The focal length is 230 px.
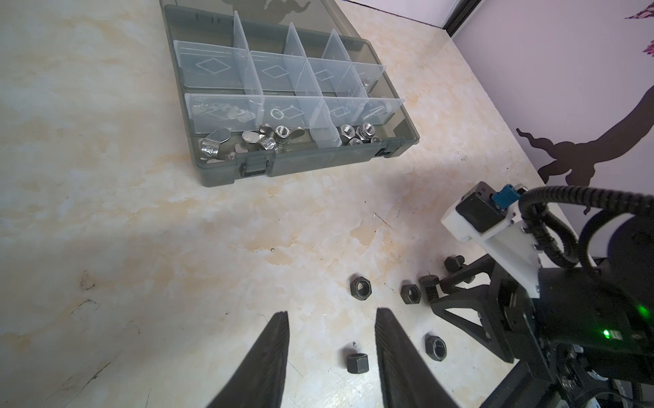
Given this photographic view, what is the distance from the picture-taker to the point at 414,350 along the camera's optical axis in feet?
0.23

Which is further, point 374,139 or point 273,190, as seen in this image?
point 374,139

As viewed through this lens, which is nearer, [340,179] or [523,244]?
[523,244]

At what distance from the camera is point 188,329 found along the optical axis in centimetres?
18.9

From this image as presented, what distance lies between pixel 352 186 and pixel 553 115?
62.9cm

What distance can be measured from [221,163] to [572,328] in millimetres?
314

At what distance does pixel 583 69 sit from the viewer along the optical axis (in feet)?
1.74

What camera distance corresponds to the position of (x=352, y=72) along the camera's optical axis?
329 millimetres

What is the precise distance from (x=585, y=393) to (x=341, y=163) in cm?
45.6

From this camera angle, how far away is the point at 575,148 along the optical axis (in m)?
0.56

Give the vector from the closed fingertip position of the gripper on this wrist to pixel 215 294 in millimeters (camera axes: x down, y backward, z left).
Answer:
(34, -112, 102)

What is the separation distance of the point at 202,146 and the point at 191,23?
0.15 meters

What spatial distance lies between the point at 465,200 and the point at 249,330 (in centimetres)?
22.5

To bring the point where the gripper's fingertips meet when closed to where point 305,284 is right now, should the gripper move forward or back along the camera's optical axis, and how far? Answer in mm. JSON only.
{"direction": "forward", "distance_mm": 146}

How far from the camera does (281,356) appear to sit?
82 millimetres

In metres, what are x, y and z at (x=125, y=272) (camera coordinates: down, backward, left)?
(0.060, -0.188, 0.168)

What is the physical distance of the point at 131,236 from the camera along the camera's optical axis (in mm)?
198

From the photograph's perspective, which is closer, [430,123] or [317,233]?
[317,233]

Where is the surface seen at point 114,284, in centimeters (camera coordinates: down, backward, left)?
(6.7, -18.2, 17.2)

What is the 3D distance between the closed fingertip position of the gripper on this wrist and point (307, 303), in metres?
0.15

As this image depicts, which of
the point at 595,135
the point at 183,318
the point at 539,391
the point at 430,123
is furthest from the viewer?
the point at 595,135

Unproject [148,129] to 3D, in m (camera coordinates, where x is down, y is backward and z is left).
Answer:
(-0.064, -0.238, 0.190)

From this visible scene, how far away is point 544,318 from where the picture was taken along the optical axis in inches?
7.43

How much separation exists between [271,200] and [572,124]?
0.74m

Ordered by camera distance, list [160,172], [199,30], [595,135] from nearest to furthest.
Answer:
[160,172]
[199,30]
[595,135]

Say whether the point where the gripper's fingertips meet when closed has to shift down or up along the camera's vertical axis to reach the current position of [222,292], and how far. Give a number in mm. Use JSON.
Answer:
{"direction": "down", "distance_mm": 33}

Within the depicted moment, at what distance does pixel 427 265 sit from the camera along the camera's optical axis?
31.5 centimetres
